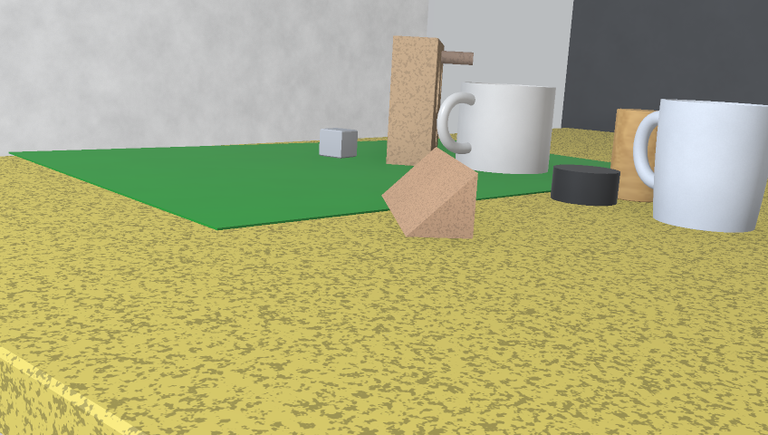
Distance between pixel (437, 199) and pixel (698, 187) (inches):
6.8 inches
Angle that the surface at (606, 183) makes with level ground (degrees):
90°
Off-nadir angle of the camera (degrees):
79°
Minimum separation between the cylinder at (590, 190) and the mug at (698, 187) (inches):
0.4 inches
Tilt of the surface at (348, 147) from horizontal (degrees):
90°
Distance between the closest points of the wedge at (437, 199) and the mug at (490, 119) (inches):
5.9 inches
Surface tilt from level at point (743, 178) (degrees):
87°
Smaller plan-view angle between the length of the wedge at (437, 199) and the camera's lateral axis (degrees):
84°
